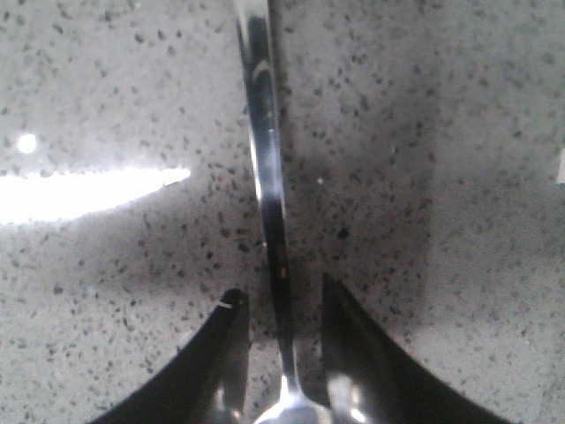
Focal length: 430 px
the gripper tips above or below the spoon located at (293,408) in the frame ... Above.
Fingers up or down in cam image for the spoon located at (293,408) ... Down.
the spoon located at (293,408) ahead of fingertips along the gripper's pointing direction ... 1 cm.
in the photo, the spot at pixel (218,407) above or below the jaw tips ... Below.
